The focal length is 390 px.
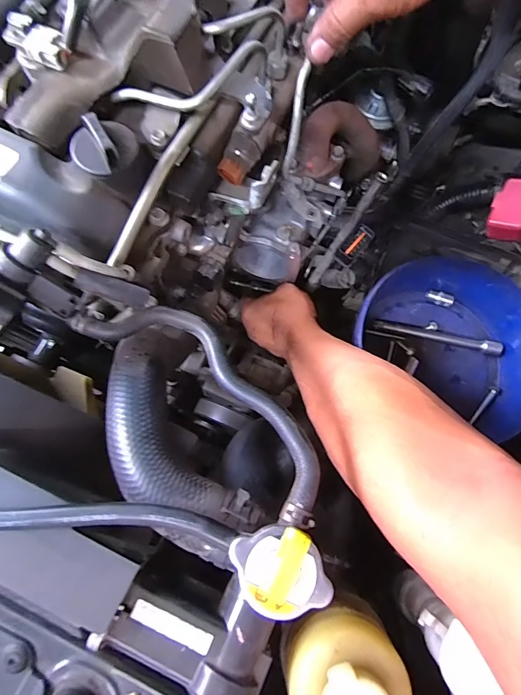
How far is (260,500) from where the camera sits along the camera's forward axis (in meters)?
0.343

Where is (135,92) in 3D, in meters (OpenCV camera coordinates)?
(-0.095, -0.194, 0.294)

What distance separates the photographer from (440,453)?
0.246 metres

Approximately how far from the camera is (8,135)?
0.282 meters

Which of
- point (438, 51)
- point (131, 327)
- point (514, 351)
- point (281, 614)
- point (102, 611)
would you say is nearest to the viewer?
point (281, 614)

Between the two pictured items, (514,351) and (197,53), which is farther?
(514,351)

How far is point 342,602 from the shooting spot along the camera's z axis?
26.8 centimetres

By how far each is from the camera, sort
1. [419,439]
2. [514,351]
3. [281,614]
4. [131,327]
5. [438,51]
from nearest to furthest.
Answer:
[281,614]
[419,439]
[131,327]
[514,351]
[438,51]

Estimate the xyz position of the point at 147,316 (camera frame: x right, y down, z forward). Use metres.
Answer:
(-0.085, -0.023, 0.288)

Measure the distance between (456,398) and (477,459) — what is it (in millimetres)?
236

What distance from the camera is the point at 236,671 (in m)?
0.224

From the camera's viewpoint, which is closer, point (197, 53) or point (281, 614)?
point (281, 614)

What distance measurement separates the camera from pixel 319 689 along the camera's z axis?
0.711 ft

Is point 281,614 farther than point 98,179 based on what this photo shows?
No

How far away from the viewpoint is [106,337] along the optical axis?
11.09 inches

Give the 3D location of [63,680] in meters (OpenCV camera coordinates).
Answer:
(-0.120, 0.202, 0.235)

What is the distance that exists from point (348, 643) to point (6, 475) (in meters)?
0.233

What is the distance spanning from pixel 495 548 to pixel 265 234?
337mm

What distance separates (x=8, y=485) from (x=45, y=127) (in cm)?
25.2

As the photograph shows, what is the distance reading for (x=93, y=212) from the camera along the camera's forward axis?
28.2 centimetres

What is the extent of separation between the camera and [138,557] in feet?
0.790

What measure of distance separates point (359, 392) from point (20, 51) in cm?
36.7

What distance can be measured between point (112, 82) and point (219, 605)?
0.379 meters
